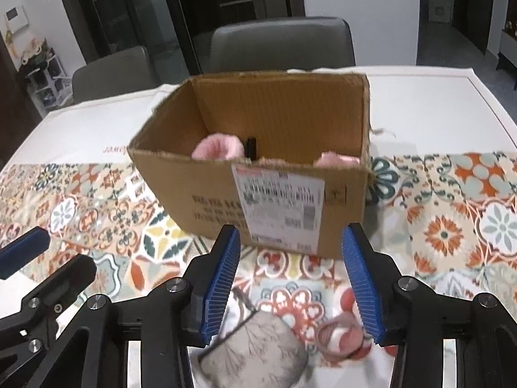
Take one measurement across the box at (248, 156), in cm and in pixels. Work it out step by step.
Physical span ≈ 20.0 cm
Opposite edges: (247, 243), (249, 72)
Span in pixels = √((249 - 247)² + (243 - 72)²) = 171 px
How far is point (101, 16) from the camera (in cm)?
141.1
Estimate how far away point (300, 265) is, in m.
0.299
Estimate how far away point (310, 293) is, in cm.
27.3
